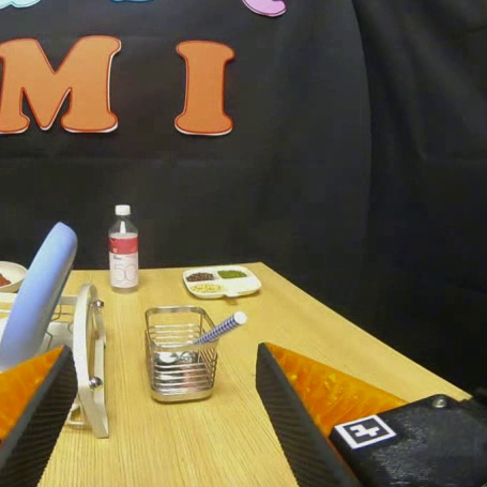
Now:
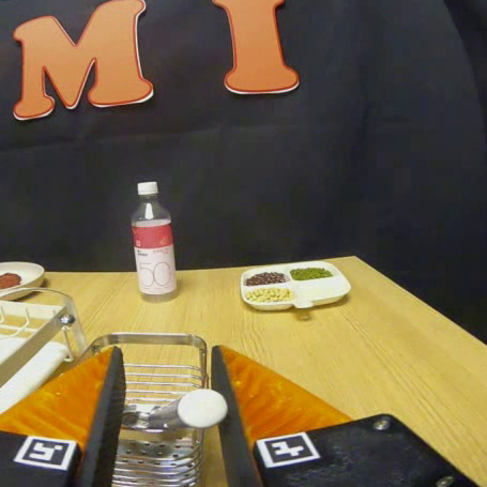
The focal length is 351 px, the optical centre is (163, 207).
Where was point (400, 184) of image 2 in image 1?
[299, 211]
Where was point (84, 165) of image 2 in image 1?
[50, 179]
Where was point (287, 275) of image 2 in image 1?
[215, 275]
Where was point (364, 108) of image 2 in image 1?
[279, 152]
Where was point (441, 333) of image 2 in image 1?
[323, 314]
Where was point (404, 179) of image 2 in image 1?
[302, 207]
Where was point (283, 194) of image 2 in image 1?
[209, 213]
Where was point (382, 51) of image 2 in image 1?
[303, 108]
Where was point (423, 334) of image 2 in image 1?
[311, 314]
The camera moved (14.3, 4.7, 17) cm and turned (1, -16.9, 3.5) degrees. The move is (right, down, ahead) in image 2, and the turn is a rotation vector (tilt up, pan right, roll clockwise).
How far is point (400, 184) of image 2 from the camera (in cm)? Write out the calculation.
In image 1: (299, 211)
Lens distortion: too large to triangulate
Estimated depth ≈ 58.2 cm
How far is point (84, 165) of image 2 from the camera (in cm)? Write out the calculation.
In image 1: (50, 179)
Lens distortion: too large to triangulate
Estimated depth ≈ 74.2 cm
